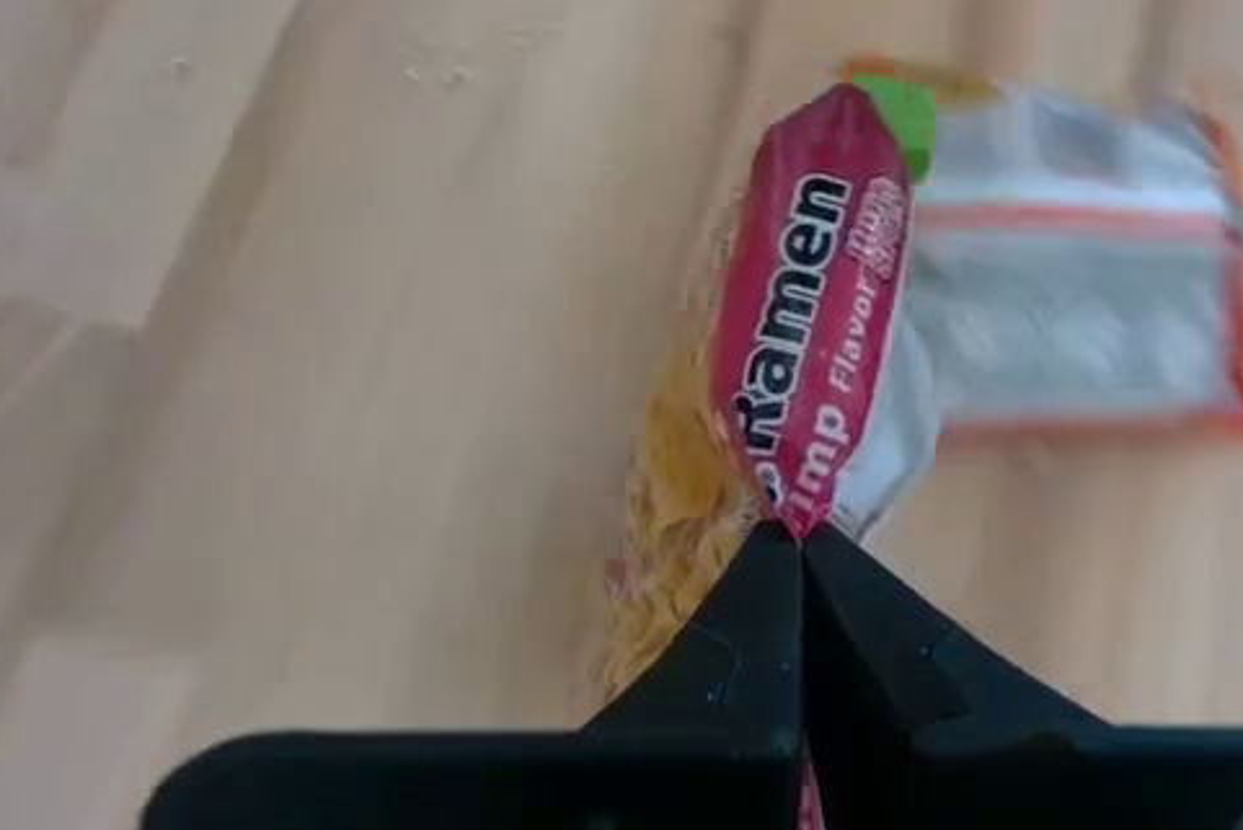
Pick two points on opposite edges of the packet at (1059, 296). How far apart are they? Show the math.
True size ≈ 10.0 cm
Edge pixels: (1058, 97), (1061, 428)
Size in pixels = √((1061 - 1058)² + (428 - 97)²) = 331 px
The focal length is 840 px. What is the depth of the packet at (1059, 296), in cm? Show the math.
Depth = focal length × true size / size in pixels = 840 × 10.0 / 331 = 25.4 cm
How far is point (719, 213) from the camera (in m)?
0.27
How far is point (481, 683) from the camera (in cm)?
23.0
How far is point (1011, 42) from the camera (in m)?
0.31
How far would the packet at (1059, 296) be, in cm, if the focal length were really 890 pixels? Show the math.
Depth = focal length × true size / size in pixels = 890 × 10.0 / 331 = 26.9 cm
